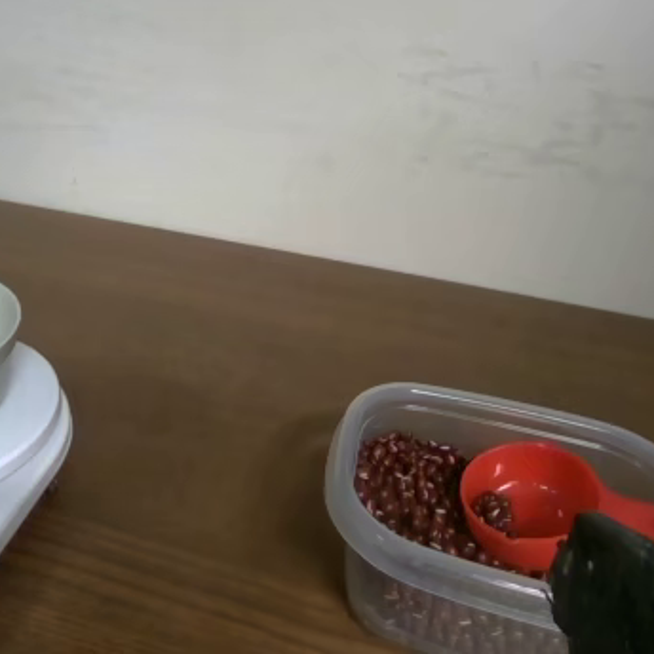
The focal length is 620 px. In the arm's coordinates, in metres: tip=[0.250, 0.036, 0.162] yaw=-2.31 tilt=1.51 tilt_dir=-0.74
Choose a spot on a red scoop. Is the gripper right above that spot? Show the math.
Red scoop: at (548, 481)
Where the gripper would land: below the picture
Offset right in the picture ≈ 0.144 m
Offset up in the picture ≈ 0.155 m
Picture right, in the arm's axes = (cos(yaw), sin(yaw)) = (cos(-2.31), sin(-2.31)) = (-0.674, -0.739)
Picture up, in the arm's axes = (-sin(yaw), cos(yaw)) = (0.739, -0.674)
Move = offset right × picture right + offset up × picture up = 0.144 × (-0.674, -0.739) + 0.155 × (0.739, -0.674) = (0.017, -0.211) m
Target = tip + move = (0.250, 0.036) + (0.017, -0.211) = (0.267, -0.175) m
Distance to move = √(0.017² + (-0.211)²) = 0.212 m
Lined up (within 0.02 m)? 0.212 ≥ 0.02, so no
